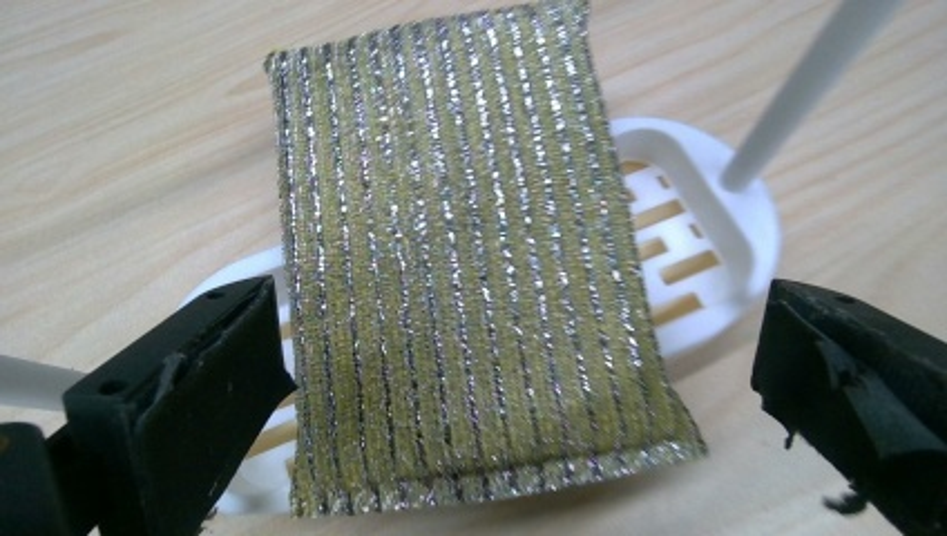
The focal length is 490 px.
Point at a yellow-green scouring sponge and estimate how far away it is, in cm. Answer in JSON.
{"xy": [470, 257], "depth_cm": 11.5}
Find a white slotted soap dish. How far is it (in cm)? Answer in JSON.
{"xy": [715, 240], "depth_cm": 13.1}
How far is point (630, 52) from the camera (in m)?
0.175
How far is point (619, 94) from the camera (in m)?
0.169
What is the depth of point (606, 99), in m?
0.169
